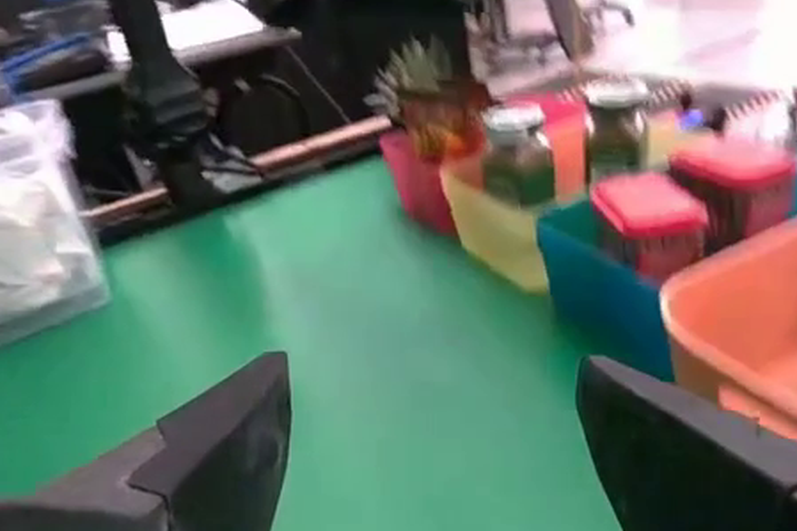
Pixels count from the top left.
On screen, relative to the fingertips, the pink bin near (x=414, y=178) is higher.
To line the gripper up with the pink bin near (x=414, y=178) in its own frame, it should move 15 mm right and 45 mm down.
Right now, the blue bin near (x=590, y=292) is 261 mm from the gripper tips.
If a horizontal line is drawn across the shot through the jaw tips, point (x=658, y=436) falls below it.
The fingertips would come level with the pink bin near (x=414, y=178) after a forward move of 435 mm.
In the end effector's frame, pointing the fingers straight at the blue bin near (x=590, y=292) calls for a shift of 112 mm right and 73 mm down.
